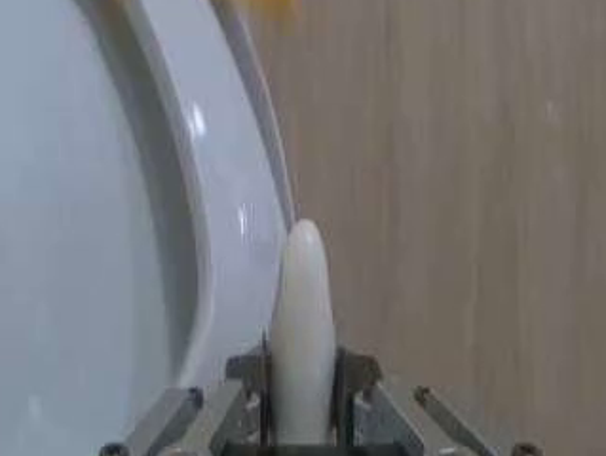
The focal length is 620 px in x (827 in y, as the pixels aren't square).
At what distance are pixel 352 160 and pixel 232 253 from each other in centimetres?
39.8

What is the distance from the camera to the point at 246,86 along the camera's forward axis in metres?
0.515

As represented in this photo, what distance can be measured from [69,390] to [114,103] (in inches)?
6.53

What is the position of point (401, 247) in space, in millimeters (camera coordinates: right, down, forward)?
(116, 18, 750)

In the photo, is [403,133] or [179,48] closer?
[179,48]

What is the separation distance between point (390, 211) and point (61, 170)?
43.8cm

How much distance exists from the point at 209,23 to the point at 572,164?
371mm

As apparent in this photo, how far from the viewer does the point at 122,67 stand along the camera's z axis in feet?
1.518

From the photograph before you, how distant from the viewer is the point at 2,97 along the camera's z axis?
16.21 inches

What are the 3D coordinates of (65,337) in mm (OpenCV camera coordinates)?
(-156, 53, 398)

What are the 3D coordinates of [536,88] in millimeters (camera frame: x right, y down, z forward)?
(244, -110, 653)

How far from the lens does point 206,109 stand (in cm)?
47.5

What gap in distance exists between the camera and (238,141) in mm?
487

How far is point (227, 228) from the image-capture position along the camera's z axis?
0.453 metres

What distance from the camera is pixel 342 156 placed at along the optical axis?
831mm

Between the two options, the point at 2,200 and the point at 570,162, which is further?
the point at 570,162

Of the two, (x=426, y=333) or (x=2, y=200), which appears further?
(x=426, y=333)

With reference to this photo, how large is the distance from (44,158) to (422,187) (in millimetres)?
451

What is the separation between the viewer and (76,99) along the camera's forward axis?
0.446 meters

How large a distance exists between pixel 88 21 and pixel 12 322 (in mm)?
185

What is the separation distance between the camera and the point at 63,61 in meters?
0.446
